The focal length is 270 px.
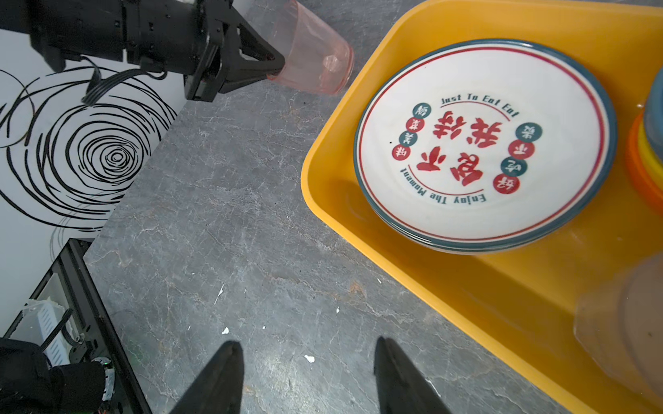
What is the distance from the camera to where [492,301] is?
0.245 m

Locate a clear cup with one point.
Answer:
[649, 317]

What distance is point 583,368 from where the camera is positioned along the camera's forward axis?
0.704ft

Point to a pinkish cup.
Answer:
(310, 53)

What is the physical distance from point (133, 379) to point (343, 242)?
1.117 feet

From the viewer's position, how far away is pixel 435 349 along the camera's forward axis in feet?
0.830

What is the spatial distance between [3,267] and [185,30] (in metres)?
0.596

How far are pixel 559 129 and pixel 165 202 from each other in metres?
0.521

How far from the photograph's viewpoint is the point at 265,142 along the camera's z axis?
0.404 meters

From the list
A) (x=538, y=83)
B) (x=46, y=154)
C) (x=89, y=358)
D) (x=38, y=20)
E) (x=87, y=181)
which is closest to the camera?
(x=38, y=20)

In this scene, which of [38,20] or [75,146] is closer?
[38,20]

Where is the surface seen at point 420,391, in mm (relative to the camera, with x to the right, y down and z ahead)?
(22, 43, 72)

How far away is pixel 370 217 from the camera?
0.997 ft

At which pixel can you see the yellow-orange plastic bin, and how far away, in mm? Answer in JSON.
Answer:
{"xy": [331, 191], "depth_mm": 299}

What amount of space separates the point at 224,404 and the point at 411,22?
1.101ft

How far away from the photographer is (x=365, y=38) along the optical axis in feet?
1.297

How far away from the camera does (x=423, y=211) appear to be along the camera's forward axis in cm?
25.9

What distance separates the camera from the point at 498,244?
8.53 inches

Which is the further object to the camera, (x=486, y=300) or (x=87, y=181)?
(x=87, y=181)

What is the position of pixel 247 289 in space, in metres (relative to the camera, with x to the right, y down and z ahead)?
(-0.108, 0.098, 0.338)
